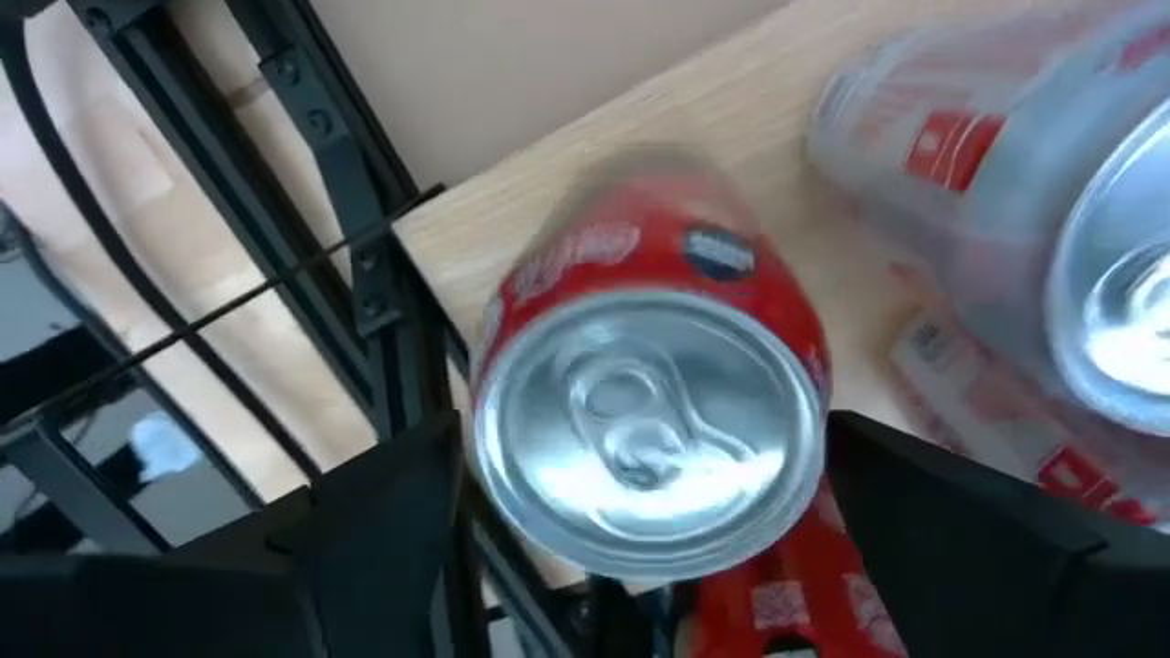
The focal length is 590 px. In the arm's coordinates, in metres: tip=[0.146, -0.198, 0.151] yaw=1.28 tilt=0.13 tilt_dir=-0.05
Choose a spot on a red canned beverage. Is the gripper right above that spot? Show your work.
Red canned beverage: pixel (651, 359)
Going straight down, the gripper lands at: (602, 201)
Error right in the picture ≈ -0.001 m
Error up in the picture ≈ 0.023 m (measured parallel to the ground, though from here the point appears below the landing spot)
Picture right, in the arm's axes = (cos(yaw), sin(yaw)) = (cos(1.28), sin(1.28)) = (0.287, 0.958)
Picture up, in the arm's axes = (-sin(yaw), cos(yaw)) = (-0.958, 0.287)
Move = error right · picture right + error up · picture up = -0.001 · (0.287, 0.958) + 0.023 · (-0.958, 0.287) = (-0.022, 0.006) m
New position = tip + move = (0.146, -0.198) + (-0.022, 0.006) = (0.124, -0.192) m
Length of the move = √((-0.022)² + 0.006²) = 0.023 m
Lined up (within 0.02 m)? 0.023 ≥ 0.02, so no
